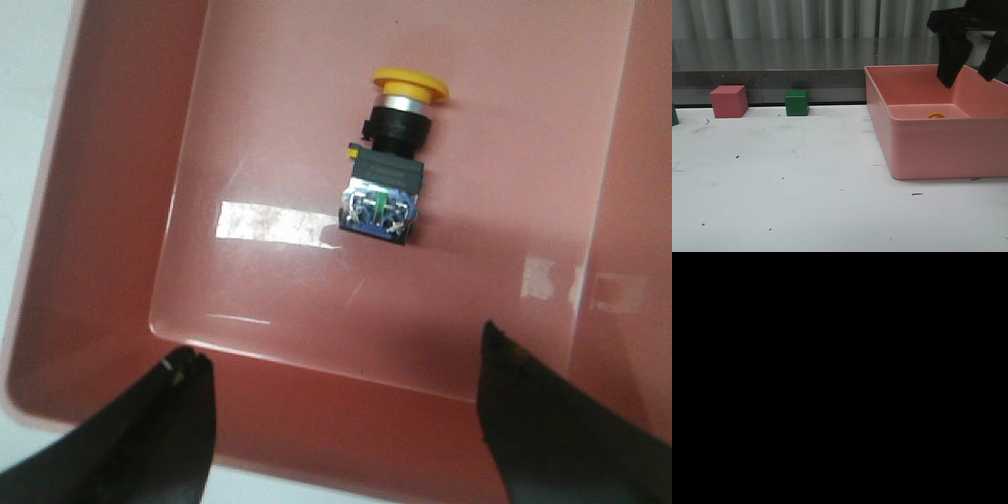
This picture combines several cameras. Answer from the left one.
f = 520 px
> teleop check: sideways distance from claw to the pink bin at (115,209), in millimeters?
100 millimeters to the left, approximately.
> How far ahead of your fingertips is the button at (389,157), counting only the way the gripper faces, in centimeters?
Something like 14.3 centimeters.
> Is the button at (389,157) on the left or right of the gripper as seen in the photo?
Pretty sure it's right.
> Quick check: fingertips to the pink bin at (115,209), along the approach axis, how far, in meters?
Approximately 0.121 meters.
